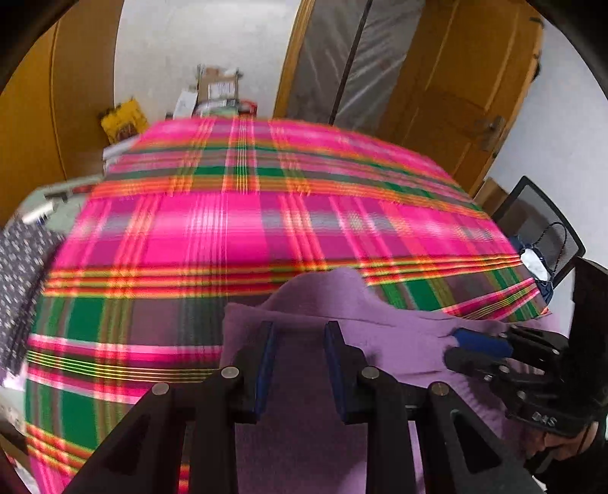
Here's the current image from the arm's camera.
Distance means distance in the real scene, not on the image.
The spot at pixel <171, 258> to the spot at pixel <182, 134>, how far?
29.4 cm.
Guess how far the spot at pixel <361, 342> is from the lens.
13.7 cm.
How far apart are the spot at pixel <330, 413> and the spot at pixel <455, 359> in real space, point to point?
10.2 cm.
